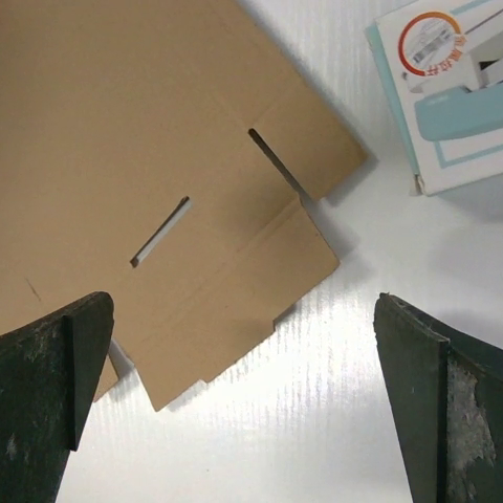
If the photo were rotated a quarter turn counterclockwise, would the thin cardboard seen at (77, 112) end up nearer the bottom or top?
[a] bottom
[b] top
[a]
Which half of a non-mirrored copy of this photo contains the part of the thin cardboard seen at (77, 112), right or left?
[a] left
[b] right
[a]
